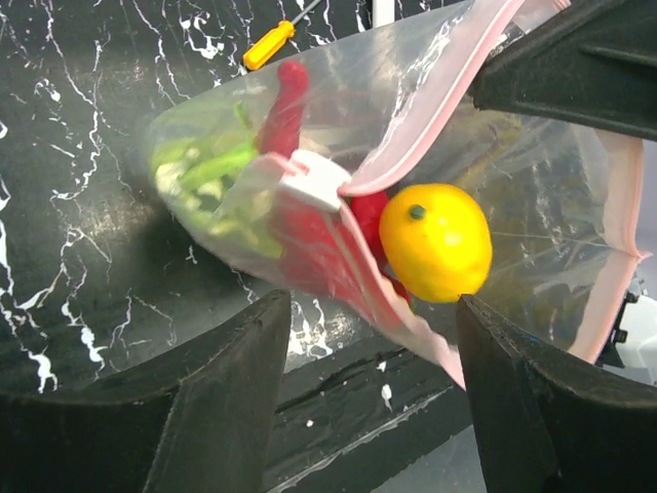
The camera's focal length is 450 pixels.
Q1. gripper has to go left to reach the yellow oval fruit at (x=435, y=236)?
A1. no

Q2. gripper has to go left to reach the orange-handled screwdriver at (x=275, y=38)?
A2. yes

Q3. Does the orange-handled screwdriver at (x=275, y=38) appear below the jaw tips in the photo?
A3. No.

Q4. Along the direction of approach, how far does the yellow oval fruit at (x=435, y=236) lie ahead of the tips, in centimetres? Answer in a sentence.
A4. Along where the gripper points, the separation between its tips and the yellow oval fruit at (x=435, y=236) is 4.5 cm.

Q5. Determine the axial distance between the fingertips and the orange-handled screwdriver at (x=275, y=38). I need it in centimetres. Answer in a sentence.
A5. The gripper's remaining advance to be level with the orange-handled screwdriver at (x=275, y=38) is 36.2 cm.

